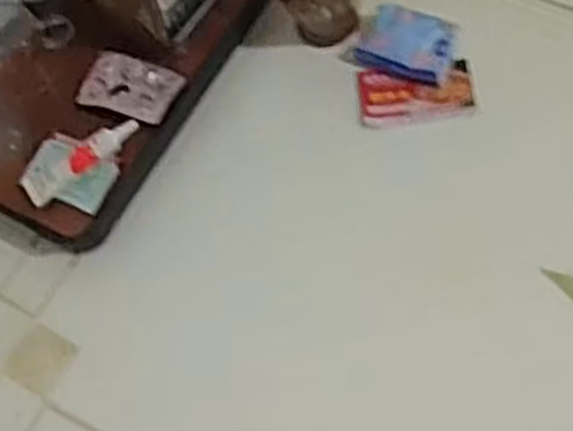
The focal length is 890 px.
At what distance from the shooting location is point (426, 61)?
2.352ft

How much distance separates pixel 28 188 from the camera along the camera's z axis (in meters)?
0.68

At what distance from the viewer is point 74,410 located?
0.63m

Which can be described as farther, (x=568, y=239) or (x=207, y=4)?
(x=207, y=4)

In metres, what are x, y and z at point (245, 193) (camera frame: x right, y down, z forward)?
(-0.032, -0.017, 0.694)

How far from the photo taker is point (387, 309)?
0.66 metres

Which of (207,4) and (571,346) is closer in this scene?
(571,346)

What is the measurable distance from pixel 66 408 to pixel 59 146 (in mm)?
202

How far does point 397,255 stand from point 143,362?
0.20m

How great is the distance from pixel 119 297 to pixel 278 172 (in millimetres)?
154

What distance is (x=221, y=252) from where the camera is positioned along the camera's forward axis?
68.1cm

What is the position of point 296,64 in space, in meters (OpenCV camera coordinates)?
(0.008, -0.126, 0.739)

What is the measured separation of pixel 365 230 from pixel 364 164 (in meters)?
0.05

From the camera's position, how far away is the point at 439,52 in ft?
2.35

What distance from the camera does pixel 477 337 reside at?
2.107 ft

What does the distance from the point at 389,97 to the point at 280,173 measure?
0.11m

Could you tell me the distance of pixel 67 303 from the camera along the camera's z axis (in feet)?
2.21

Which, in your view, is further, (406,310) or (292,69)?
(292,69)

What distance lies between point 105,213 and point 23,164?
85mm

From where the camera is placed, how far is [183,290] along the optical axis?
2.201 ft

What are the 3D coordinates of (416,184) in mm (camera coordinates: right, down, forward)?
(100, -24, 686)
